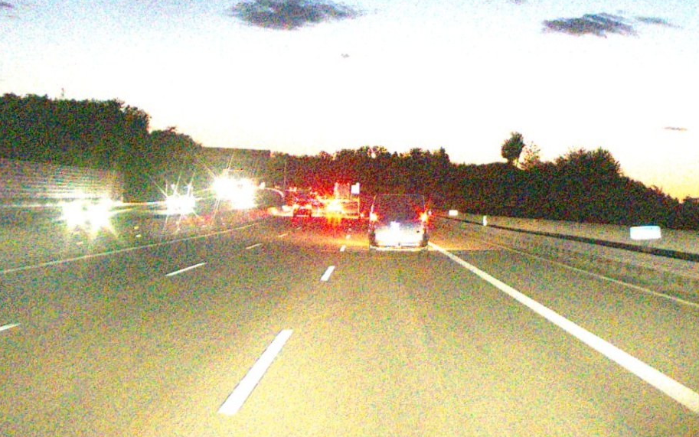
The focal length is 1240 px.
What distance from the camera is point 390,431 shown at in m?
8.69

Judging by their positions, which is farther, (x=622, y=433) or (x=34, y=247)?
(x=34, y=247)

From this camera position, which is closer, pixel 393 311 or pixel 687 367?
pixel 687 367

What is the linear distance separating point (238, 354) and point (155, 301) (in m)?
7.26

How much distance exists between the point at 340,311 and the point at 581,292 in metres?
6.87

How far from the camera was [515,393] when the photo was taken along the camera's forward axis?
10.5m

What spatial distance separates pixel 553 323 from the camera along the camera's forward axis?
675 inches

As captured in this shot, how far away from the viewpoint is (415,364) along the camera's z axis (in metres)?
12.5

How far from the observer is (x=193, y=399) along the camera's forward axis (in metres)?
10.00

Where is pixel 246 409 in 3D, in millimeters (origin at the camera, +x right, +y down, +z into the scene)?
(-781, 1390, 9468)

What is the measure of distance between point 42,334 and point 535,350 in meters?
5.80

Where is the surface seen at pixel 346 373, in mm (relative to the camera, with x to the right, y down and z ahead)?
(-25, 1403, 11747)

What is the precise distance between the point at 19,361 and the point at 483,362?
15.2ft

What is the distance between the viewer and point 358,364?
12.5m

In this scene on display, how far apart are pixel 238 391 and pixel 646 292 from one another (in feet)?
48.8

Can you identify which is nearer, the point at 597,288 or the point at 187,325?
the point at 187,325

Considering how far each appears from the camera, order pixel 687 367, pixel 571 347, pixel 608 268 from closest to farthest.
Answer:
1. pixel 687 367
2. pixel 571 347
3. pixel 608 268

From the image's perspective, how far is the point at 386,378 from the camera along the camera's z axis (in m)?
11.5

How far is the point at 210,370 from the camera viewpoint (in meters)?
11.7

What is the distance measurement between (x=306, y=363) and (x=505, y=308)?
7916 mm

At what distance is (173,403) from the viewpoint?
9853mm

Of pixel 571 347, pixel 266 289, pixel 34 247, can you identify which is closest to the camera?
pixel 571 347

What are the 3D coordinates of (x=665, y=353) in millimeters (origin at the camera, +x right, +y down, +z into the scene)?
(3521, 1435, 13628)
